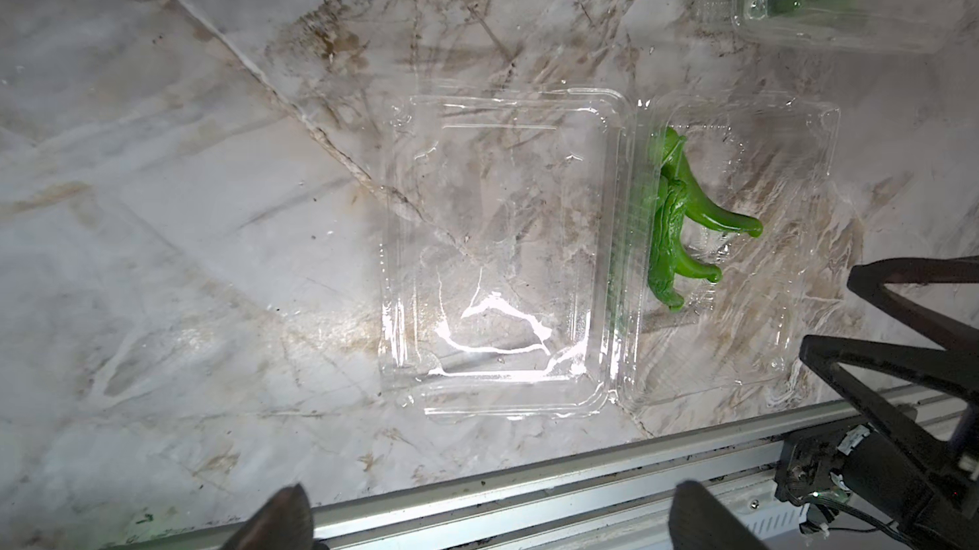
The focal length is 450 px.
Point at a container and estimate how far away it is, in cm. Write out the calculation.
Position in the image: (516, 182)
Opposite edges: (513, 417), (521, 93)
Apparent size = √((521 − 513)² + (417 − 93)²) = 324 px
Actual size ≈ 19.5 cm
Distance from the camera = focal length × actual size / apparent size = 450 × 19.5 / 324 = 27.1 cm
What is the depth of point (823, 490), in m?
0.463
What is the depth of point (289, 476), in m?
0.257
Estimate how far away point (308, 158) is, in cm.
21.9
